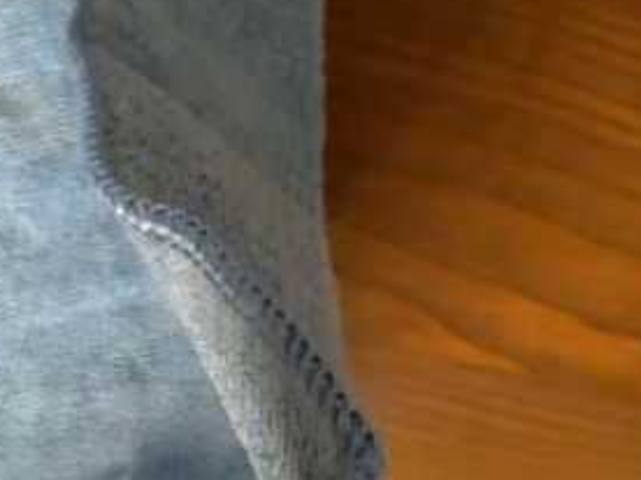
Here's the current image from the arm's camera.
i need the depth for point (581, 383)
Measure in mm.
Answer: The depth is 239 mm.
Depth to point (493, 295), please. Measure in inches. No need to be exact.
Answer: Roughly 9 in from the viewpoint.
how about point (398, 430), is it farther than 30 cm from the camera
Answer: no
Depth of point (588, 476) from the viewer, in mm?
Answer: It's roughly 246 mm from the lens.
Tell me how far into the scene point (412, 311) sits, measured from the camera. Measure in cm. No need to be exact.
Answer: Depth: 23 cm.
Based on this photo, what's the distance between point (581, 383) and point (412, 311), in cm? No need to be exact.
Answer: Roughly 6 cm.
